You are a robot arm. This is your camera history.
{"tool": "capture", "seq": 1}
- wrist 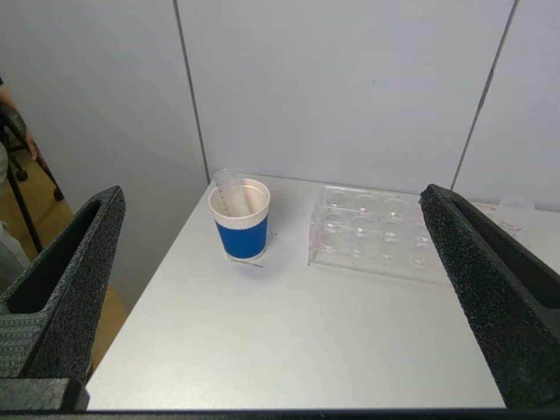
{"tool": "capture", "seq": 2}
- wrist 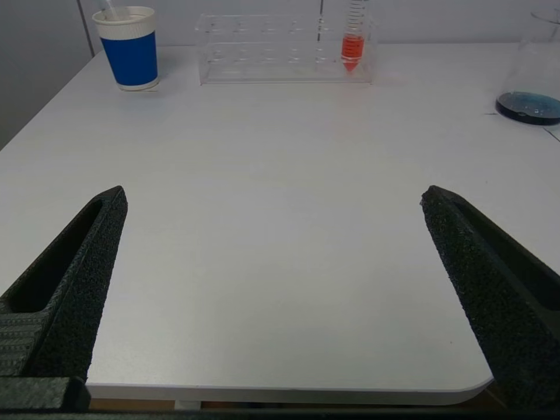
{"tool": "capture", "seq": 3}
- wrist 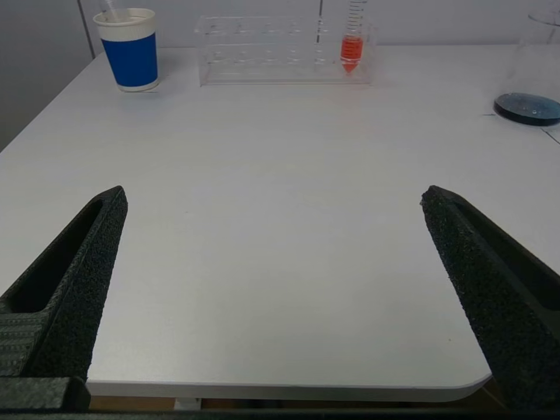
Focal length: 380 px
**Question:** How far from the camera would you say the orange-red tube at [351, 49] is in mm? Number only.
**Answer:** 509

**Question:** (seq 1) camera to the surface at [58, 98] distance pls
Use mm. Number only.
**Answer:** 696

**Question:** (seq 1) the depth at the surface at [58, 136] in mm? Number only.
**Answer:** 771

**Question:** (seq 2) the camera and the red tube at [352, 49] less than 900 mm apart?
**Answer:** Yes.

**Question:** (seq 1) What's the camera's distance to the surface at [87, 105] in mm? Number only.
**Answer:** 686

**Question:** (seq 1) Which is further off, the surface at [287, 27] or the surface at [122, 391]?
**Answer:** surface at [287, 27]

